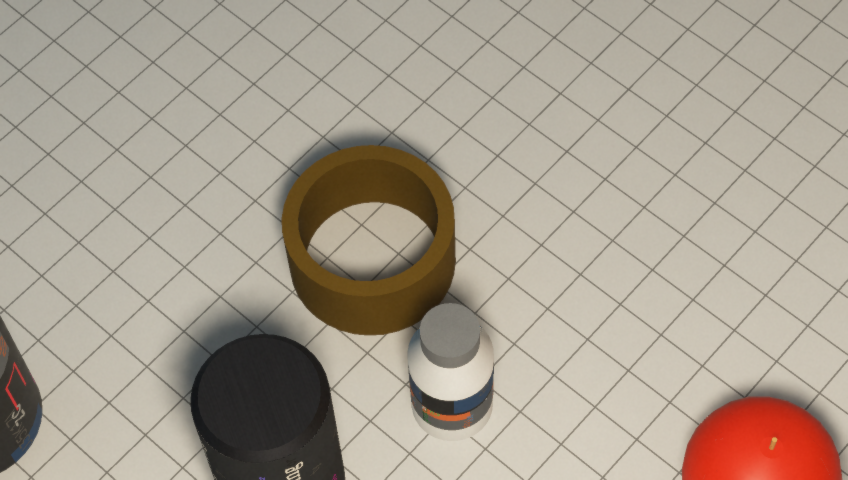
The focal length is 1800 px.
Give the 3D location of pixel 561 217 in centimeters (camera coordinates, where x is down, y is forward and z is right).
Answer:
(-1.3, 102.7, 7.9)

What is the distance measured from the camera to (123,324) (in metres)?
1.001

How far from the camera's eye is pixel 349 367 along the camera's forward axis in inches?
38.78

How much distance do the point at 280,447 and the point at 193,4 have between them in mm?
372

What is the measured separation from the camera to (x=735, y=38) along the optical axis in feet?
3.552

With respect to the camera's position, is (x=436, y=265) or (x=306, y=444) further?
(x=436, y=265)

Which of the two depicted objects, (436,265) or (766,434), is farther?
(436,265)

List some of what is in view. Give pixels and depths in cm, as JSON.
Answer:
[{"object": "bottle", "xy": [451, 373], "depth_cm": 90.0}]

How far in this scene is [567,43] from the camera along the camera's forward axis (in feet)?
3.557

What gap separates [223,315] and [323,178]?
0.312 feet

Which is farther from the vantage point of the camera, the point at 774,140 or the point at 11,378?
the point at 774,140

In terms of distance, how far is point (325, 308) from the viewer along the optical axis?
0.979 meters

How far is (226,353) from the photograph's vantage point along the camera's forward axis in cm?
85.6

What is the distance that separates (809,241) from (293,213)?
29.1 cm

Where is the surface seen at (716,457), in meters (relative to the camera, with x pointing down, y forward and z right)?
(0.107, 0.884, 0.144)

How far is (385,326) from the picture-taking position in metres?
0.985

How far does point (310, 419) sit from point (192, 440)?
149mm

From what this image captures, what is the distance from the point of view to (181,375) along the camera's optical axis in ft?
3.233
